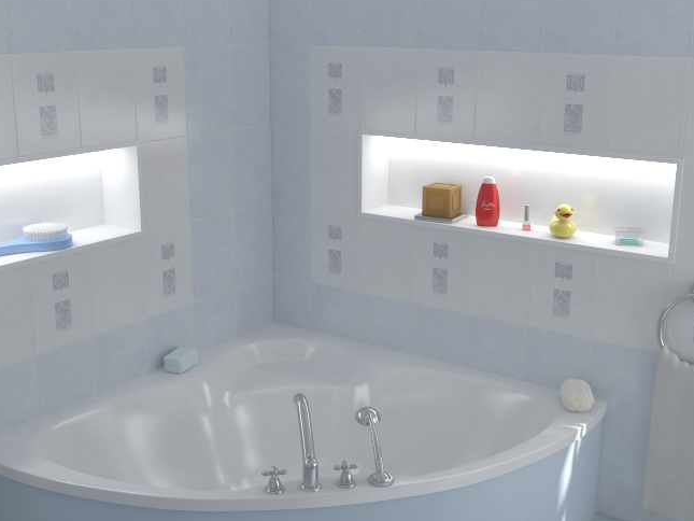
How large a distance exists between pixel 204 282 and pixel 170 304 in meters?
0.20

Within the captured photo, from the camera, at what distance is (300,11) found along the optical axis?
385 centimetres

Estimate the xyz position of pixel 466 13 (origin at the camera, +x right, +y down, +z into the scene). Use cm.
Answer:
(43, -89, 343)

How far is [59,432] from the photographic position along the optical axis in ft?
10.6

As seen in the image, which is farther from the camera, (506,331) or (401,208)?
(401,208)

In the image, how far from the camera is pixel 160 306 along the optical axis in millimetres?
3683

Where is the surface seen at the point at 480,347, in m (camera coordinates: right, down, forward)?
(0.52, 0.34, 3.69)

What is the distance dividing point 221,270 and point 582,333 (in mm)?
1476

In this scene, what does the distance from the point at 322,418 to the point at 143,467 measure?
0.72m

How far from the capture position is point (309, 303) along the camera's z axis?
4.14 meters

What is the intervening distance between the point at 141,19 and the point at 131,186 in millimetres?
598

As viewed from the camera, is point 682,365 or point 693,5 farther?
point 682,365

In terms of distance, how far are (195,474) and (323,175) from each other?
1299 millimetres

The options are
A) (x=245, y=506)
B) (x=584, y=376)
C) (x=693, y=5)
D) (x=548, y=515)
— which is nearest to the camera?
(x=245, y=506)

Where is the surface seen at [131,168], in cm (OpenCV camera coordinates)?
(-79, -34, 349)

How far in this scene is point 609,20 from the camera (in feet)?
10.3

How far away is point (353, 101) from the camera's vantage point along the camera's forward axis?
379 cm

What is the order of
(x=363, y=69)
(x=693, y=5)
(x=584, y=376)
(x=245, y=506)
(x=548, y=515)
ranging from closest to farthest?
(x=245, y=506), (x=693, y=5), (x=548, y=515), (x=584, y=376), (x=363, y=69)

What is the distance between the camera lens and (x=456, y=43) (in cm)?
348

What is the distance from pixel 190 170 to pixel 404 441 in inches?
52.6

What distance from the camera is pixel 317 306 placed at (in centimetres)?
412

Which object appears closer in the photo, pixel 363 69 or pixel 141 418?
pixel 141 418

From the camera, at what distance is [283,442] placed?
3752 mm
